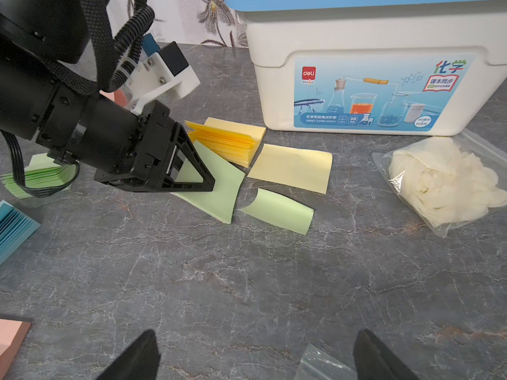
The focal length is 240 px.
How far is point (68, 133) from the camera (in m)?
0.18
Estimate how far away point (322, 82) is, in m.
0.29
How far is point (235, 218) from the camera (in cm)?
30.9
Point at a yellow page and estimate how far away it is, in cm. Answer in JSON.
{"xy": [291, 167], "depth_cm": 33.9}
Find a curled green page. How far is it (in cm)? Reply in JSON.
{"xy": [277, 211], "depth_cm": 30.4}
